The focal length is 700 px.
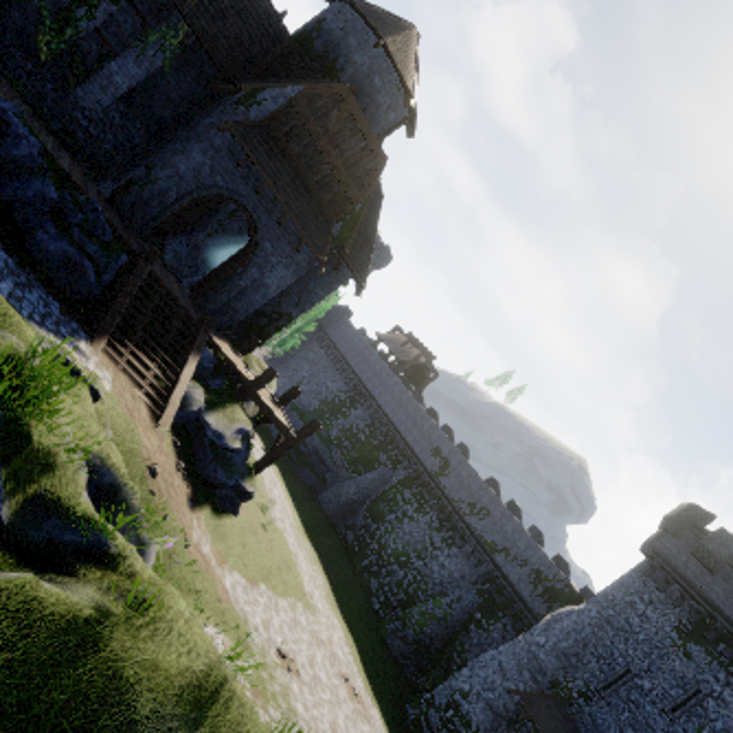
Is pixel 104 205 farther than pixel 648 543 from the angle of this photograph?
No

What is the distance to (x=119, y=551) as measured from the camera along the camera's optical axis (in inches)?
333

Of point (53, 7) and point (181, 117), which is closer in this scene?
point (53, 7)

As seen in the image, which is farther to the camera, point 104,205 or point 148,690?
point 104,205

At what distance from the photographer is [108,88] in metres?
25.3

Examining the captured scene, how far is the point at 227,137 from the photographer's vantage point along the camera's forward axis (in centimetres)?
2456

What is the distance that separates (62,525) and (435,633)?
34313 mm

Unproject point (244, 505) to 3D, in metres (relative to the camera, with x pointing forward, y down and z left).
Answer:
(28.90, 5.86, 5.09)

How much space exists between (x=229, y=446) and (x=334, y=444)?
29.6m

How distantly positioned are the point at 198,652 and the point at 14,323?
7.49 m

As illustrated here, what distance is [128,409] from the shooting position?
19.1 metres

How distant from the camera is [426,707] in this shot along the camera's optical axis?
1252 inches

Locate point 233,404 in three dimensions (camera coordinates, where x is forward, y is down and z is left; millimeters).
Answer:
(24865, 1424, 4719)

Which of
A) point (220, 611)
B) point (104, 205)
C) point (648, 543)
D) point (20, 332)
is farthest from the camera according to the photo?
point (648, 543)

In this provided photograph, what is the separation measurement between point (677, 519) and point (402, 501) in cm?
2010

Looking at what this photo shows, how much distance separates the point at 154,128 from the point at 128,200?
3810mm

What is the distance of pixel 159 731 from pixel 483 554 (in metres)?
36.3

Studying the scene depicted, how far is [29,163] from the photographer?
767 inches

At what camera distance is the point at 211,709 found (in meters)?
7.61

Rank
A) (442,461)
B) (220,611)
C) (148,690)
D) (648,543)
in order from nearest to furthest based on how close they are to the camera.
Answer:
(148,690) → (220,611) → (648,543) → (442,461)

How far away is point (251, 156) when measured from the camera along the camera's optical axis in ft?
80.0

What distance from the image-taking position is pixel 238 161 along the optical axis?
24.2 metres

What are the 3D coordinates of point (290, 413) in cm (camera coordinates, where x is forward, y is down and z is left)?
(5276, 368, 573)
